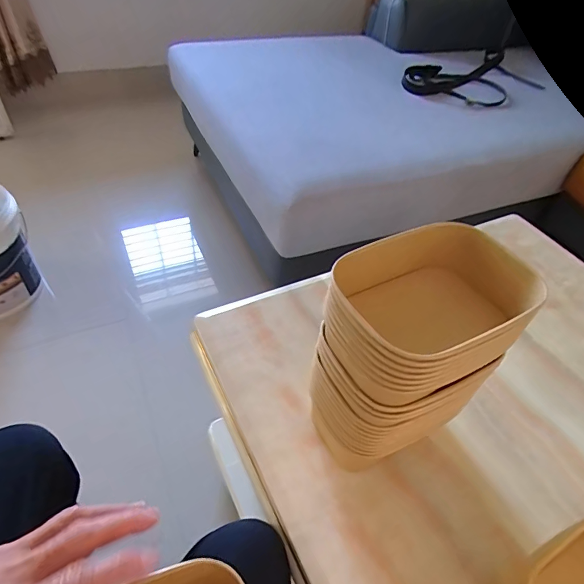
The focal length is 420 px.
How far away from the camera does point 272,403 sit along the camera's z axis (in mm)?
504

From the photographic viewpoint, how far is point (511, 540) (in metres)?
0.415

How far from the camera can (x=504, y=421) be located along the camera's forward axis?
0.503 m

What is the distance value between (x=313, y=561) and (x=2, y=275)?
988mm

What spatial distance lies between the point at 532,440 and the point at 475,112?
101.5cm

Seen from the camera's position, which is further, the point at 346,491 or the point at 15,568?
the point at 346,491

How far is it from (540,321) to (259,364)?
410mm

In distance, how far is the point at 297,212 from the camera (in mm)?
859

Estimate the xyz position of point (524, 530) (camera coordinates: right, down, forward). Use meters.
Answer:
(0.236, 0.242, 0.421)

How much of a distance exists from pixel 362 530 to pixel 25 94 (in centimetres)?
196.0

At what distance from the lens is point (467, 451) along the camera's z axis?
476 mm

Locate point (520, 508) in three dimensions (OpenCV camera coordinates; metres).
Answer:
(0.240, 0.228, 0.436)

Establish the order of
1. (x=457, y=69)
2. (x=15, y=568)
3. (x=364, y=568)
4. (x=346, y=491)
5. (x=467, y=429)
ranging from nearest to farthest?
(x=15, y=568), (x=364, y=568), (x=346, y=491), (x=467, y=429), (x=457, y=69)

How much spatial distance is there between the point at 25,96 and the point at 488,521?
2.037 m

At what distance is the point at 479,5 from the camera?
57.35 inches

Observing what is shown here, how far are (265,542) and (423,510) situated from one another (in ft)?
0.555

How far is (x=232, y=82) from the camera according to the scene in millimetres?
1421

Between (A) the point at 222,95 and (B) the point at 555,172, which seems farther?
(A) the point at 222,95

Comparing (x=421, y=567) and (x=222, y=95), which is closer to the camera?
(x=421, y=567)

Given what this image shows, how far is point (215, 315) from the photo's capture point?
59.5cm

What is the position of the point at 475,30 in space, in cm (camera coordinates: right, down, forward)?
(66.4, -94.5, 150.2)

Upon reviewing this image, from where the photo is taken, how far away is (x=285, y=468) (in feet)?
1.471

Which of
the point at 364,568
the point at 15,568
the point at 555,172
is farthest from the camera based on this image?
the point at 555,172
